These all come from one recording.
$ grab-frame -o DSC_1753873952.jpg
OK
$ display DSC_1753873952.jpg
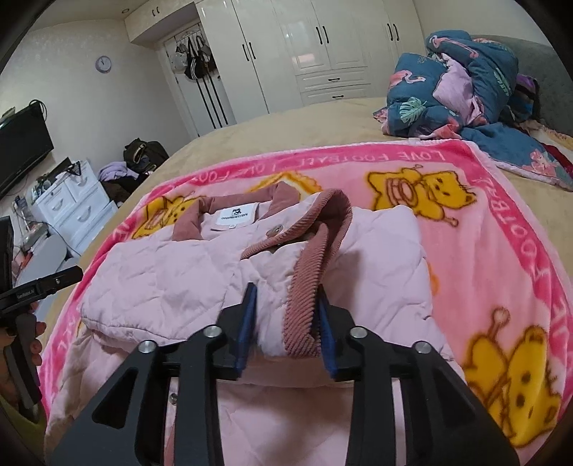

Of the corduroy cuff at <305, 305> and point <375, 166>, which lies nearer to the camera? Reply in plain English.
Between the corduroy cuff at <305, 305> and point <375, 166>, the one more in the foreground is the corduroy cuff at <305, 305>.
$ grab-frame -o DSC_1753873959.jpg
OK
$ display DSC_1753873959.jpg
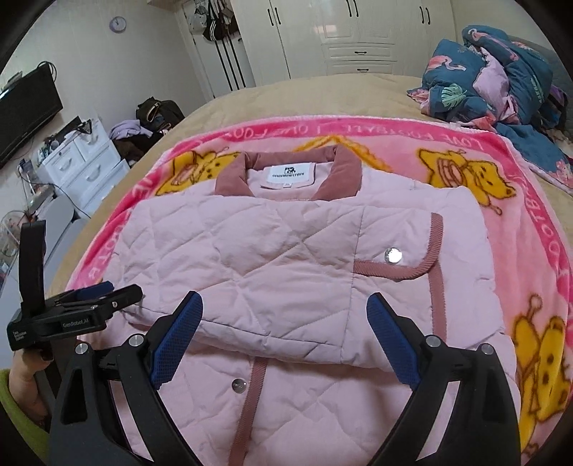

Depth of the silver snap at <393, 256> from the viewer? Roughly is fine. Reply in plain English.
In camera coordinates, the silver snap at <393, 256> has a depth of 0.17 m.
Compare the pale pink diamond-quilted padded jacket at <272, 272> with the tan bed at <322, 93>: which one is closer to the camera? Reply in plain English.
Of the pale pink diamond-quilted padded jacket at <272, 272> and the tan bed at <322, 93>, the lower depth value goes to the pale pink diamond-quilted padded jacket.
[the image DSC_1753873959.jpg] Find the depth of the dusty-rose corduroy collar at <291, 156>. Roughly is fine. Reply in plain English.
Measured from the camera, the dusty-rose corduroy collar at <291, 156> is 0.39 m away.
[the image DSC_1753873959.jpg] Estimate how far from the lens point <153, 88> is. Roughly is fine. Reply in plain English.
The camera is separated from point <153, 88> by 1.73 m.
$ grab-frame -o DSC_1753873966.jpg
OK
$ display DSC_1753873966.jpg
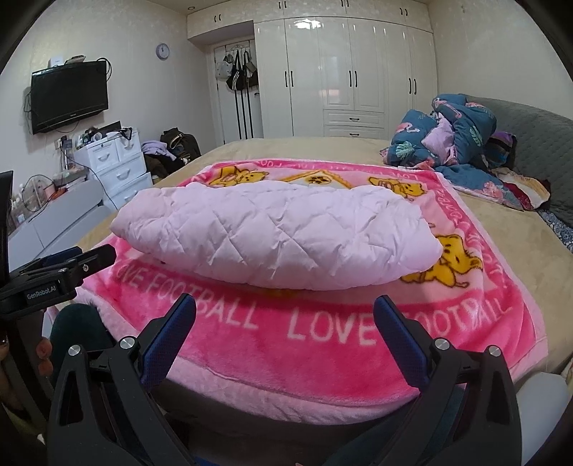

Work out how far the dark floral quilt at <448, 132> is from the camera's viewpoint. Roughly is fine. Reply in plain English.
Seen from the camera, the dark floral quilt at <448, 132> lies at a depth of 0.83 m.
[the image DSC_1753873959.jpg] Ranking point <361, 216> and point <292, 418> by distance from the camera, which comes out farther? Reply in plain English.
Of the pair point <361, 216> and point <292, 418>, the one farther out is point <361, 216>.
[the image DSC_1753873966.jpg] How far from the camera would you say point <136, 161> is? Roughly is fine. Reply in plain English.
The camera sees point <136, 161> at a depth of 1.44 m.
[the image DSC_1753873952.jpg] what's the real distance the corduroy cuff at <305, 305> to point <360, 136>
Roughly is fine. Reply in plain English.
The Euclidean distance from the corduroy cuff at <305, 305> to point <360, 136> measures 0.71 m.
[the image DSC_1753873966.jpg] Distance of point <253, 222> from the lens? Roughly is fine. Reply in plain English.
The photo places point <253, 222> at a depth of 0.33 m.
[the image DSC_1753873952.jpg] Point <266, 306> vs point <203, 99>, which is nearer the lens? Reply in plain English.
When point <266, 306> and point <203, 99> are compared by distance to the camera, the closer is point <266, 306>.
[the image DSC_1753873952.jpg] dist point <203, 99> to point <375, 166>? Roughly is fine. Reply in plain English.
The distance from point <203, 99> to point <375, 166> is 3.15 m.
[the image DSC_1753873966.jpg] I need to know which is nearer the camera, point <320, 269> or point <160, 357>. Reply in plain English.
Between point <160, 357> and point <320, 269>, the nearer to the camera turns out to be point <160, 357>.
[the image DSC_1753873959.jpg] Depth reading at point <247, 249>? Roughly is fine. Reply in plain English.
Point <247, 249> sits 0.20 m from the camera.
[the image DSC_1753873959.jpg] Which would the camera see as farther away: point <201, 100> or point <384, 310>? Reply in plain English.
Between point <201, 100> and point <384, 310>, the object deeper in the scene is point <201, 100>.
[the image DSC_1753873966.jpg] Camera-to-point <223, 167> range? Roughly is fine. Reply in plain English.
From where the picture was taken, point <223, 167> is about 0.95 m away.
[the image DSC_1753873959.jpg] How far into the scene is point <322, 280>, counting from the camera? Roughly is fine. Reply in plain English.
By my estimate, point <322, 280> is 0.17 m from the camera.
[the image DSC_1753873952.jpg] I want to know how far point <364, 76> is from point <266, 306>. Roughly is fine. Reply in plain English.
Going straight from point <364, 76> to point <266, 306> covers 2.60 m.
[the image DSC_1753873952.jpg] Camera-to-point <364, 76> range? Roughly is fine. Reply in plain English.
The camera is separated from point <364, 76> by 1.82 m.
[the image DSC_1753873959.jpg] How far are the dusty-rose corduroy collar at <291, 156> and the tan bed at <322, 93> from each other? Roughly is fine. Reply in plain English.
In the real scene, the dusty-rose corduroy collar at <291, 156> and the tan bed at <322, 93> are separated by 0.69 m, point to point.
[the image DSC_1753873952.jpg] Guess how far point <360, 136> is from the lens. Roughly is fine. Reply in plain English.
Point <360, 136> sits 0.66 m from the camera.
